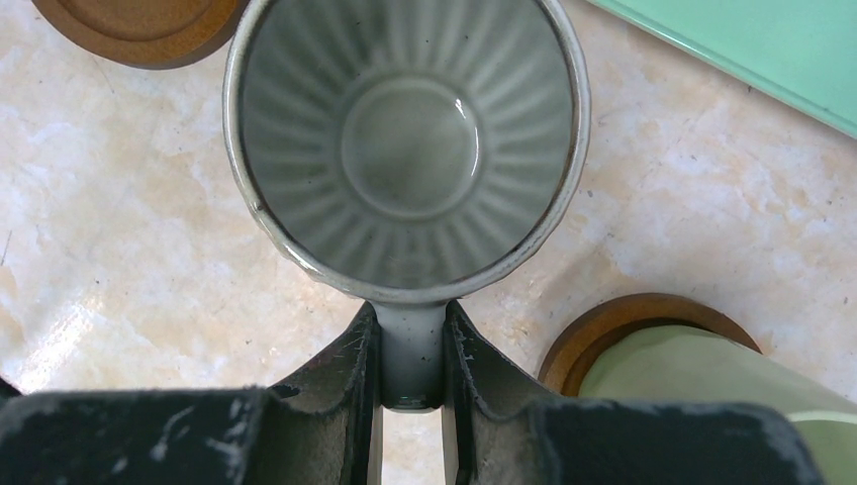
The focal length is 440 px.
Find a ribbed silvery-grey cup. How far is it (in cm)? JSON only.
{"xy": [405, 103], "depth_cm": 13.7}
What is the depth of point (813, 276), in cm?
20.4
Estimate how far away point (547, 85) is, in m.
0.11
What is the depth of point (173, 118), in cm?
20.8
